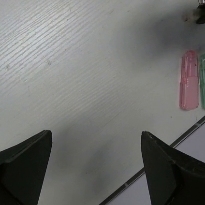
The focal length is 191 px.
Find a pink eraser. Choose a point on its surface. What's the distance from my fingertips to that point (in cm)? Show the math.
Where the fingertips would meet: pixel (95, 135), depth ≈ 14.9 cm
Pink eraser: pixel (188, 80), depth ≈ 27.4 cm
Ahead = object depth - fingertip depth = 27.4 - 14.9 = 12.5 cm
Right of the fingertips ≈ 13.0 cm
Down from the fingertips ≈ -6.5 cm
Straight-line distance = sqrt(ahead^2 + right^2 + down^2) = sqrt(12.5^2 + 13.0^2 + (-6.5)^2) = 19.2 cm
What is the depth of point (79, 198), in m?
0.27
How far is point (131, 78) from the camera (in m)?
0.26
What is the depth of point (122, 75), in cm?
26.0
